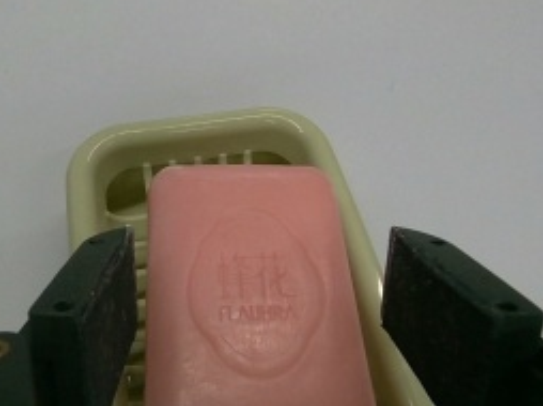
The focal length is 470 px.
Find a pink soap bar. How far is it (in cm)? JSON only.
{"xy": [255, 321], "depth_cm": 10.5}
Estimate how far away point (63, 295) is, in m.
0.07
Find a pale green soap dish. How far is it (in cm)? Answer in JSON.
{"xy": [88, 180], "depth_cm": 14.1}
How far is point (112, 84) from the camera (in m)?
0.20
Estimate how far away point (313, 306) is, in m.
0.10
